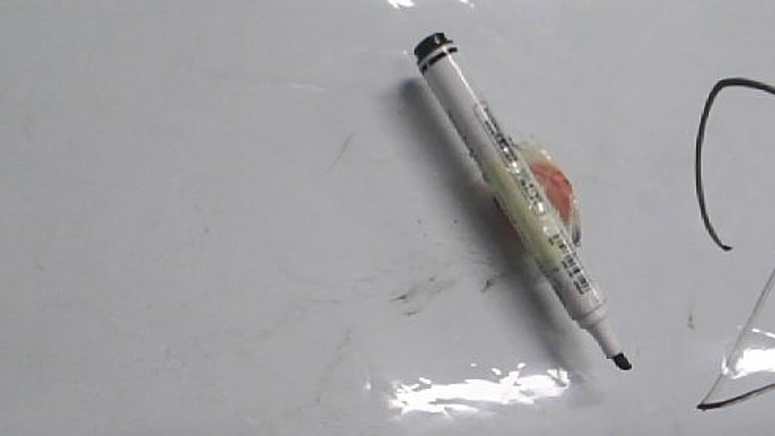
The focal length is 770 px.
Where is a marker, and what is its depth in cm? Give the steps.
Location: (504, 169)
Edges: (425, 40), (627, 368)
Size in the image = √((627 − 425)² + (368 − 40)²) = 385 px
True size ≈ 13.5 cm
Depth = focal length × true size ÷ size in the image = 770 × 13.5 ÷ 385 = 27.0 cm
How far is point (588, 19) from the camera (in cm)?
30.1
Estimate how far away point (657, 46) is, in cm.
31.0
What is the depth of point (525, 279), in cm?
29.5
